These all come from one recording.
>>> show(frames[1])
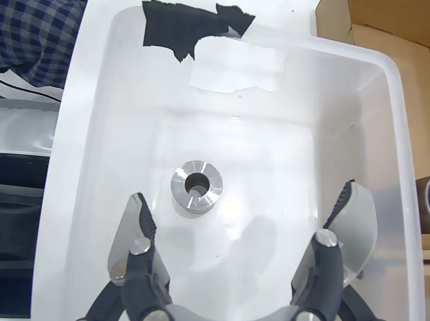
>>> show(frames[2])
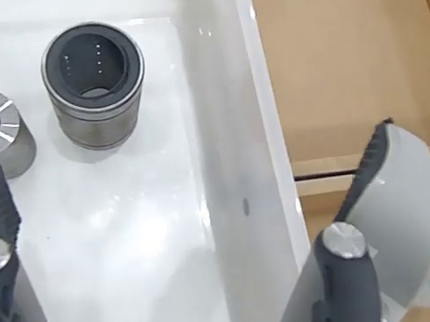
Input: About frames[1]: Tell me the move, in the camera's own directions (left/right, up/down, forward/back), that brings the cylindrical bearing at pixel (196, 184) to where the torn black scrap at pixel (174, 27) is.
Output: left 0.7 cm, up 10.0 cm and back 3.3 cm
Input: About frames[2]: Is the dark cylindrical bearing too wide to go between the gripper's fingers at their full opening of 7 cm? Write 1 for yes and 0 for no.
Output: 0
